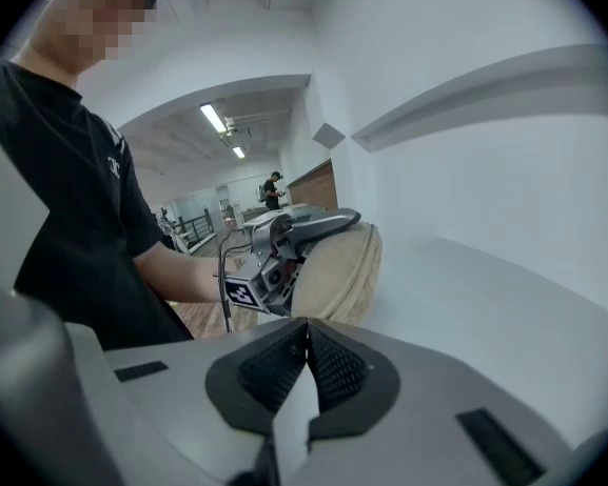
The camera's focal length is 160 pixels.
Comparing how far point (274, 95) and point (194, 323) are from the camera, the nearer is point (194, 323).
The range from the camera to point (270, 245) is 0.6 feet.
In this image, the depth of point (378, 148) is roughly 3.4 feet.
